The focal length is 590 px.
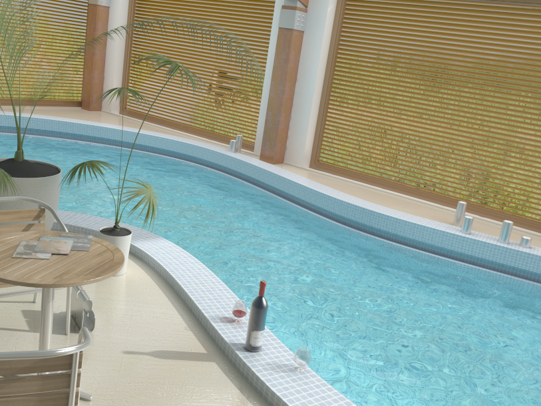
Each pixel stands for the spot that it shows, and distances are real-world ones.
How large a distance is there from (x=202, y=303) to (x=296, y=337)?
87 centimetres

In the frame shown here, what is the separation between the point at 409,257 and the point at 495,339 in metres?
1.95

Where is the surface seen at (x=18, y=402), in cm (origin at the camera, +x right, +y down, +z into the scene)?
(-91, 72, 214)

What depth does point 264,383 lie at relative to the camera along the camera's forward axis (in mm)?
3227

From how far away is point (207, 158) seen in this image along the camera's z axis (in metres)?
9.98

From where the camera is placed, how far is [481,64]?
8380mm

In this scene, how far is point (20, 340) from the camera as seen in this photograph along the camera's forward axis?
3.42 metres

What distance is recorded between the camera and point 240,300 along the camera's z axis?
390 centimetres

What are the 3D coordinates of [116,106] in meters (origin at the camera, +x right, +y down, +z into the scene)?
(-3.34, -2.08, 12.74)

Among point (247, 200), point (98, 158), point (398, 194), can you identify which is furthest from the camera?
point (98, 158)

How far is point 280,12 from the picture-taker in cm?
940

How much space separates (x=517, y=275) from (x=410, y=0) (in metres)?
4.47

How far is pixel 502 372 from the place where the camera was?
448 cm

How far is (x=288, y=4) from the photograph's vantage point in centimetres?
933

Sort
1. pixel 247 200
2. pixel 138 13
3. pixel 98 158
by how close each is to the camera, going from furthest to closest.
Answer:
pixel 138 13 > pixel 98 158 > pixel 247 200

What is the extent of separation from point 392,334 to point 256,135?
240 inches

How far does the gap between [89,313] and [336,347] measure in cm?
185

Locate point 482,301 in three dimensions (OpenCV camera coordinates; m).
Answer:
(2.10, 0.98, 5.86)

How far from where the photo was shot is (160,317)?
395 centimetres

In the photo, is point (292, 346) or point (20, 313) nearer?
point (20, 313)

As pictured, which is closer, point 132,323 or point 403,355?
point 132,323

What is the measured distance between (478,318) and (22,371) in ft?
14.4

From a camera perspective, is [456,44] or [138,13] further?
[138,13]
